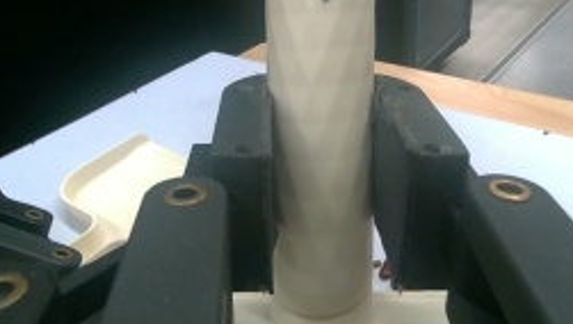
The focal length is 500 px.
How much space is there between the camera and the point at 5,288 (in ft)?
0.185

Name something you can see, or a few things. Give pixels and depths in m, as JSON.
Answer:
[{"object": "faceted cream post", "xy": [318, 78], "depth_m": 0.088}]

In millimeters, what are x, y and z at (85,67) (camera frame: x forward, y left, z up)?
(834, 343, 162)

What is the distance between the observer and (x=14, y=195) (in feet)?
1.367

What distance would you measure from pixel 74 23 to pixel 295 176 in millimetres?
832

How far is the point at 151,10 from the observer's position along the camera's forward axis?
0.936 m

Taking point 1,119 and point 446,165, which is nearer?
point 446,165

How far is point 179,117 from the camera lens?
1.632 feet

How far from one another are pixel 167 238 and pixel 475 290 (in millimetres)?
46

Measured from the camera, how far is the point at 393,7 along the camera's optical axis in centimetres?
148.8

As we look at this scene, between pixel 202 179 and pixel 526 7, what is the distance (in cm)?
277.6

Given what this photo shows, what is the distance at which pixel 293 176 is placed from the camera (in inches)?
3.60

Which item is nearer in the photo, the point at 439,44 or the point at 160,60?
the point at 160,60

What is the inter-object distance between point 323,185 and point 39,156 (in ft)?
1.450

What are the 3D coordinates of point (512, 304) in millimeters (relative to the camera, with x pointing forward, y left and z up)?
(60, -27, -17)

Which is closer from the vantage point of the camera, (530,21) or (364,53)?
(364,53)

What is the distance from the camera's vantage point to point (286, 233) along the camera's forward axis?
92 mm

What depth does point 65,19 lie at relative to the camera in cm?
79.4
